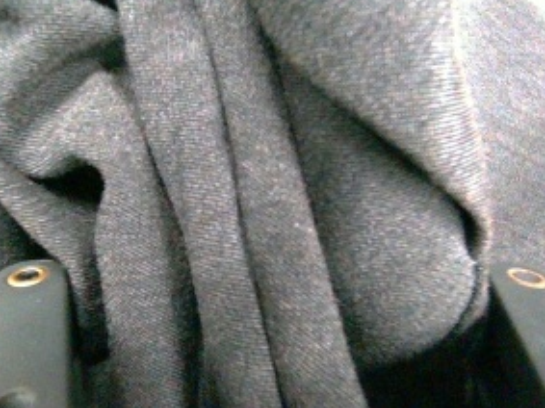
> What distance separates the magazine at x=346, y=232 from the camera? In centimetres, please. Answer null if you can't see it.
null
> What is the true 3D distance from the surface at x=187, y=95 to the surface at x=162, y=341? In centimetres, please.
4.0
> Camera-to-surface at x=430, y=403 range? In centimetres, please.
7.5
